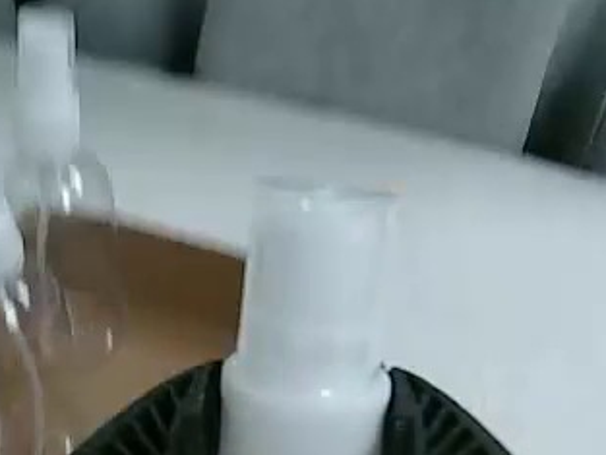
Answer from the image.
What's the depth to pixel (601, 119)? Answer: Roughly 22.0 inches from the viewpoint.
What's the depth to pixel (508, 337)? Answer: Roughly 17.0 inches from the viewpoint.
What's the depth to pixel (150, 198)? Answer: Roughly 18.0 inches from the viewpoint.
